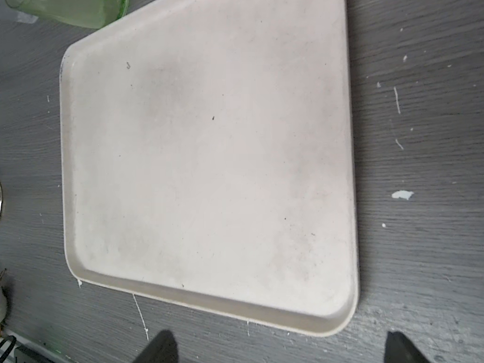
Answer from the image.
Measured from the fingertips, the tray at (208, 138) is 215 mm away.
